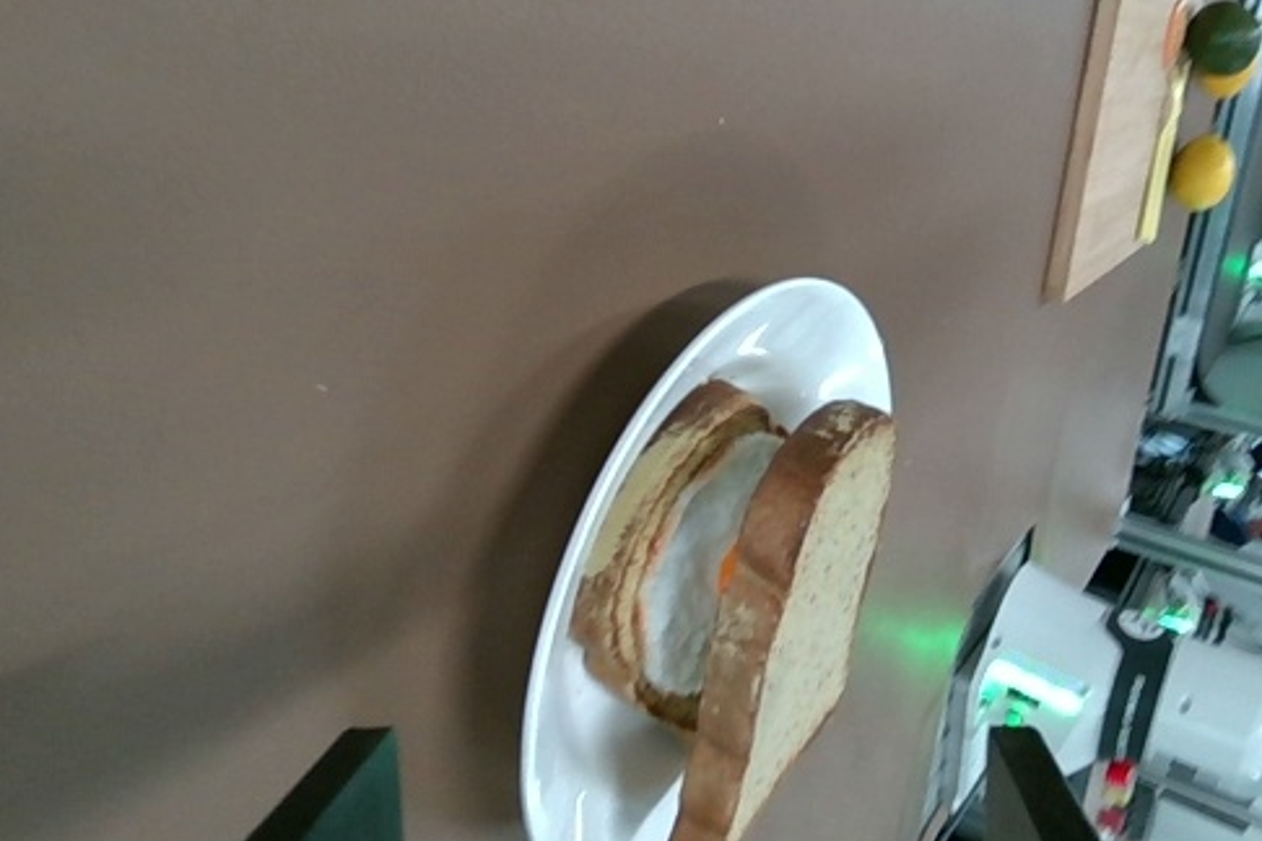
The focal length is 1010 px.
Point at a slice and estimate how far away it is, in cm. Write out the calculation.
Pixel: (777, 670)
Endpoints: (739, 839), (835, 403)
Size in pixels = √((835 − 739)² + (839 − 403)²) = 446 px
True size ≈ 14.3 cm
Distance from the camera = focal length × true size / size in pixels = 1010 × 14.3 / 446 = 32.4 cm
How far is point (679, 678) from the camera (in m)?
0.326
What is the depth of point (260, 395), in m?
0.205
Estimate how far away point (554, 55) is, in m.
0.254
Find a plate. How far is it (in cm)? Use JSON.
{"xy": [798, 343], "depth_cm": 35.9}
